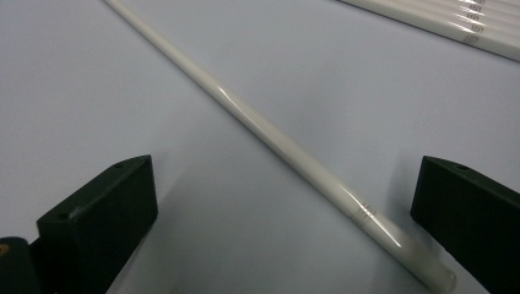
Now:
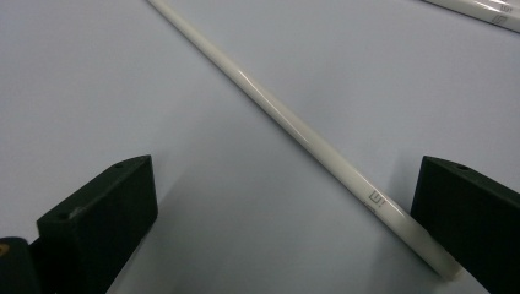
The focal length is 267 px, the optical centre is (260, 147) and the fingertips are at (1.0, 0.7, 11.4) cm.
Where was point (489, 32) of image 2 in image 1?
[462, 51]
